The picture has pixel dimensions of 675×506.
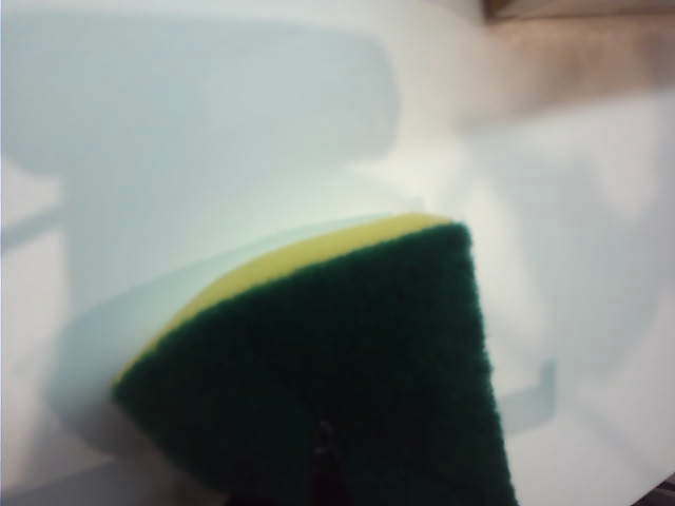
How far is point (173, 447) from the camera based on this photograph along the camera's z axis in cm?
8.0

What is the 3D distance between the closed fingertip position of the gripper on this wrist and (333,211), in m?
0.05

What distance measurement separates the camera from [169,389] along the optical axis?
77mm

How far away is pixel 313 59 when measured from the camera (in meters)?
0.11

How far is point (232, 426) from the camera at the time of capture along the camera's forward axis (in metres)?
0.08

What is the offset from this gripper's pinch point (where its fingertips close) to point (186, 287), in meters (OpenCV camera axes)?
(-0.024, -0.031, 0.004)

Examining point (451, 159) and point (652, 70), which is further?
point (652, 70)

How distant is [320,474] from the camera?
82mm

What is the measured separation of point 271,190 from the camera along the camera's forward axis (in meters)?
0.10

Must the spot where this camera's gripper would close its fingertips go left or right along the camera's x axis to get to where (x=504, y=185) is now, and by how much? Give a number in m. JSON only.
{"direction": "right", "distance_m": 0.053}

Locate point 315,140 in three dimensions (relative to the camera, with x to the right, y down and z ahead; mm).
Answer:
(-7, -26, 109)

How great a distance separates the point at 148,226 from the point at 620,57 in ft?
0.48

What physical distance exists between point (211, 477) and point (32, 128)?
2.72 inches

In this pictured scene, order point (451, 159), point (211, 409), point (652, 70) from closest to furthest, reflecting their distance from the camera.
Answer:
point (211, 409) → point (451, 159) → point (652, 70)

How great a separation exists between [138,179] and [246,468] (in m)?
0.06

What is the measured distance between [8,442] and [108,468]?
1.8 cm

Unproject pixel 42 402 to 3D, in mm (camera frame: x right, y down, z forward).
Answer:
(-57, 28, 90)

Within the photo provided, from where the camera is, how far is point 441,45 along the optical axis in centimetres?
12.1

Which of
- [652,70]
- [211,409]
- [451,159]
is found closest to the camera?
[211,409]

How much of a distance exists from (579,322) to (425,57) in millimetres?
94

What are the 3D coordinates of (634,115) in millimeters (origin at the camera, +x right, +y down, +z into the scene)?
(92, -44, 154)

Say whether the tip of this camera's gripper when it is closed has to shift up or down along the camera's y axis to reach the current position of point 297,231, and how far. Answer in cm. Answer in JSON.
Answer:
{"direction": "up", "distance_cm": 4.3}

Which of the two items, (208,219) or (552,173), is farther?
(552,173)

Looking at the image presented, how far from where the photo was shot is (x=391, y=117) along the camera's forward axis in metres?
0.12

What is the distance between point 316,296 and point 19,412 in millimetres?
59

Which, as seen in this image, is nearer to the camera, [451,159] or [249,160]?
[249,160]

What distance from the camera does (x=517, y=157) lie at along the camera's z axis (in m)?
0.13
